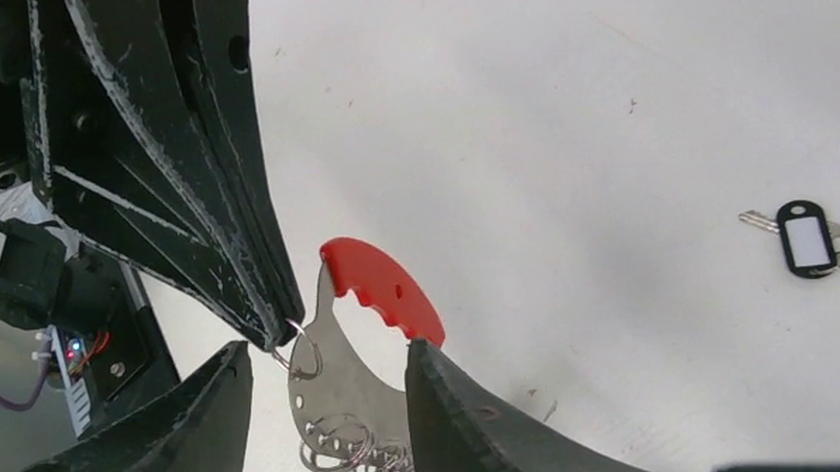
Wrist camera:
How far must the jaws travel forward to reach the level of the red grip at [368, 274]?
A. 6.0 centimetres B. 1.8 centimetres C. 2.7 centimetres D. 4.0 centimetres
A
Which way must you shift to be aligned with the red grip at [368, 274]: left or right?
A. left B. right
B
